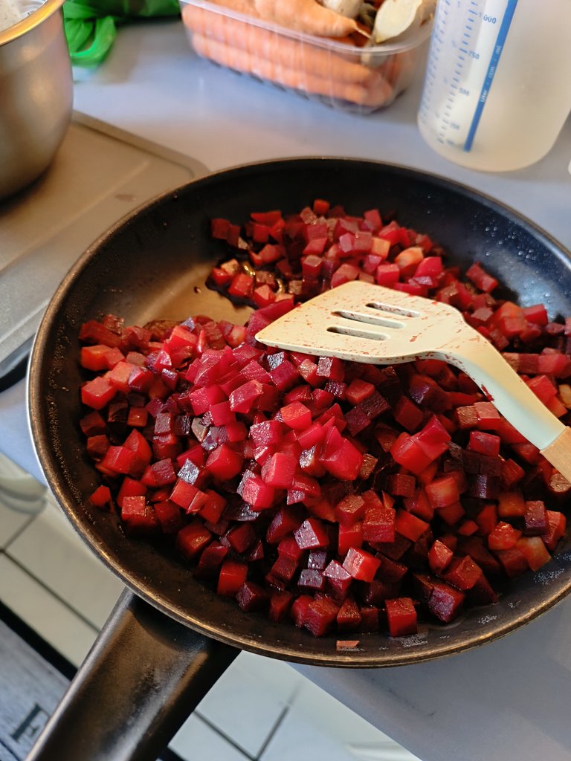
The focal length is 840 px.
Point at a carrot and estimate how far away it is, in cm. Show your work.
Location: (292, 75)
Edge pixels: (193, 46), (388, 99)
Size in the image = sqrt((388 - 193)**2 + (99 - 46)**2) = 202 px
Real size ~ 13.8 cm
Depth = focal length * real size / size in the image = 840 * 13.8 / 202 = 57.4 cm
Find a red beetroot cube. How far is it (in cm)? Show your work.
Location: (337, 580)
Edge pixels: (333, 560), (341, 602)
Size in the image = sqrt((341 - 333)**2 + (602 - 560)**2) = 43 px
Real size ~ 1.8 cm
Depth = focal length * real size / size in the image = 840 * 1.8 / 43 = 35.2 cm
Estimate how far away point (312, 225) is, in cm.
48.5
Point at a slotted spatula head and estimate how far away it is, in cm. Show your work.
Location: (367, 325)
Edge pixels: (256, 336), (466, 325)
Size in the image = sqrt((466 - 256)**2 + (336 - 325)**2) = 210 px
Real size ~ 10.1 cm
Depth = focal length * real size / size in the image = 840 * 10.1 / 210 = 40.4 cm
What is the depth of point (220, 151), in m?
0.562
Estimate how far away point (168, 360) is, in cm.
42.4
